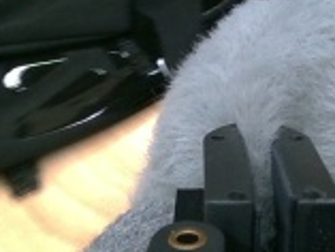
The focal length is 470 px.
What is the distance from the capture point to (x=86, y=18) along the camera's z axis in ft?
0.704

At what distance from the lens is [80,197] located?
0.179 meters

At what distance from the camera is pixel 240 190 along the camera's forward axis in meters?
0.078

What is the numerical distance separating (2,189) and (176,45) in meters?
0.090

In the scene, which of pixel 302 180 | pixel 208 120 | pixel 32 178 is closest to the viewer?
pixel 302 180

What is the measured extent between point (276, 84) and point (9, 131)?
0.375ft

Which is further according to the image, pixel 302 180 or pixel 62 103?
pixel 62 103

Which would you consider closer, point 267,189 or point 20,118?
point 267,189

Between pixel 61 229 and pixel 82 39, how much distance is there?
0.284ft

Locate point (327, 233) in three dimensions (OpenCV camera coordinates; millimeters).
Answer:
(26, 18, 74)

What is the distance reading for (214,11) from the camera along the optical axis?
0.679 ft

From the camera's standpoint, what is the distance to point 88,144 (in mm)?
193

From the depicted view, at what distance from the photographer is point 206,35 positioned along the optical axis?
20.2 centimetres

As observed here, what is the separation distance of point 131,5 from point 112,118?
58 mm

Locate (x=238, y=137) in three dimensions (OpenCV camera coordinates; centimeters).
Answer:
(1.6, 0.3, 10.2)

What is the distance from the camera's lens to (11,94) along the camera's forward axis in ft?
0.658

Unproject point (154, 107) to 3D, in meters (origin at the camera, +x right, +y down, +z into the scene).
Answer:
(-0.005, -0.008, 0.199)

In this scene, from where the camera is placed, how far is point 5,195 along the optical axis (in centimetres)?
18.4

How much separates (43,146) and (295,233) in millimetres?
132

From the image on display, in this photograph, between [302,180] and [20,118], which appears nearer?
[302,180]

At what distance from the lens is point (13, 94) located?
7.90 inches

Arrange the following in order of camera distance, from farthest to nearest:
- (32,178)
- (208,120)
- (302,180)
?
(32,178), (208,120), (302,180)

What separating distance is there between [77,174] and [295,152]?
0.113 metres
